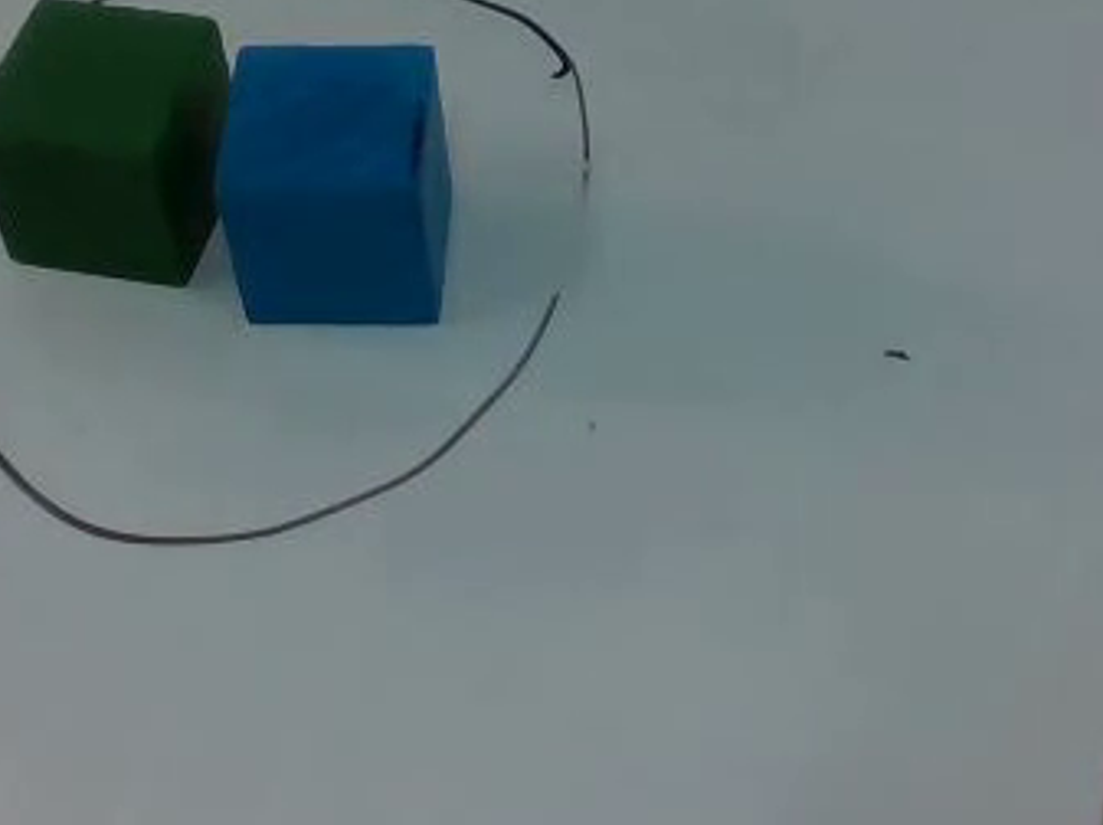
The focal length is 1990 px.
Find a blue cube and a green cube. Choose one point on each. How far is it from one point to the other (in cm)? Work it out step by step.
Blue cube: at (335, 194), depth ≈ 45.7 cm
Green cube: at (93, 129), depth ≈ 47.9 cm
Offset across the image ≈ 6.2 cm
Depth offset = 47.9 - 45.7 = 2.2 cm
Total distance = sqrt(offset across the image^2 + depth offset^2) = sqrt(6.2^2 + 2.2^2) = 6.6 cm
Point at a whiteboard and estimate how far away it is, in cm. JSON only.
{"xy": [675, 734], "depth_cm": 41.8}
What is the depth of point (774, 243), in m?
0.51
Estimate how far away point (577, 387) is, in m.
0.48
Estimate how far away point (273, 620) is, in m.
0.44
